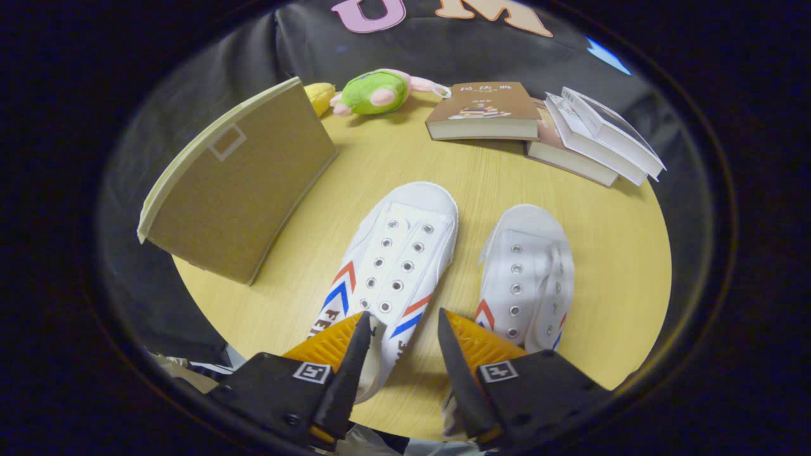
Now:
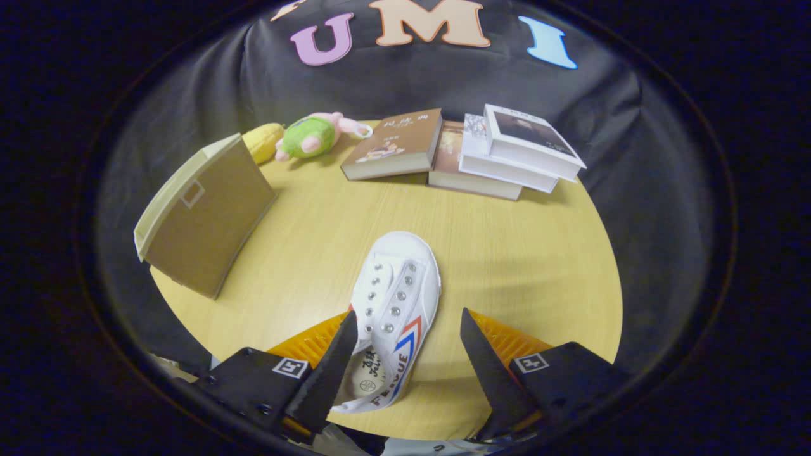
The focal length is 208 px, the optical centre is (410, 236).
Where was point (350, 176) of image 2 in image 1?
[435, 135]
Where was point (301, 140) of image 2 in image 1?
[370, 93]
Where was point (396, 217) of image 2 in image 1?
[502, 187]
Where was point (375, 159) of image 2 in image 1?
[474, 118]
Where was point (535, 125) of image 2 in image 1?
[615, 117]
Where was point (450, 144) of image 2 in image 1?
[543, 118]
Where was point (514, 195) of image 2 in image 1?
[608, 181]
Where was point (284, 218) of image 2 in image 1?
[351, 179]
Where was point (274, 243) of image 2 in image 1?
[339, 209]
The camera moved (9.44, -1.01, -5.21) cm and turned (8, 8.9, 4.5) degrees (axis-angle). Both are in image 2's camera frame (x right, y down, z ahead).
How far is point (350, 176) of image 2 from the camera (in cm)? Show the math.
In image 1: (435, 135)
Lens distortion: too large to triangulate
Depth by eye ≈ 36.1 cm
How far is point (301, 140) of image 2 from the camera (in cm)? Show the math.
In image 1: (370, 93)
Lens distortion: too large to triangulate
Depth by eye ≈ 35.4 cm
